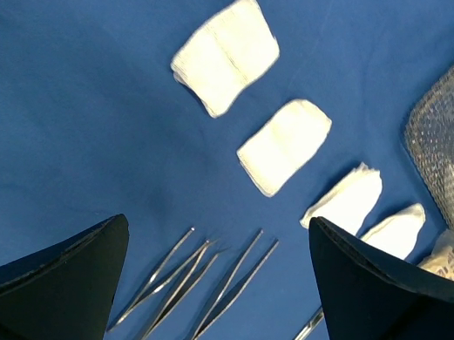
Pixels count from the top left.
The fingertips would draw level with the tweezers at <220, 302> after a forward move of 2.3 cm.
